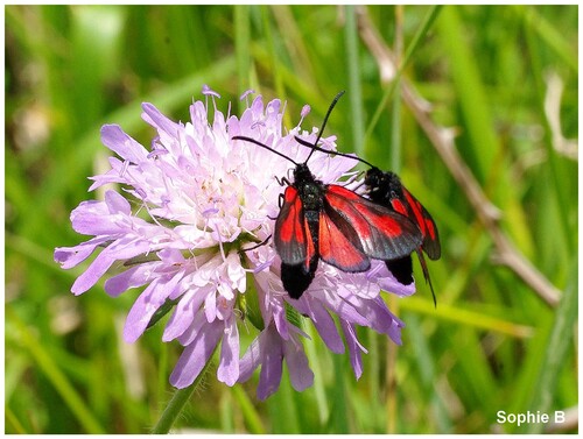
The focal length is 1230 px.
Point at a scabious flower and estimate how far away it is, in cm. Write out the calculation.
Pixel: (219, 245)
Opposite edges: (104, 136), (359, 374)
Apparent span = sqrt((359 - 104)^2 + (374 - 136)^2) = 349 px
True span ≈ 3.7 cm
Distance from the camera = focal length * true span / apparent span = 1230 * 3.7 / 349 = 13.0 cm
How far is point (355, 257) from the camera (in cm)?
12.1
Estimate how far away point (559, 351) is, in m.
0.16
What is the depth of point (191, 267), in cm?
12.9
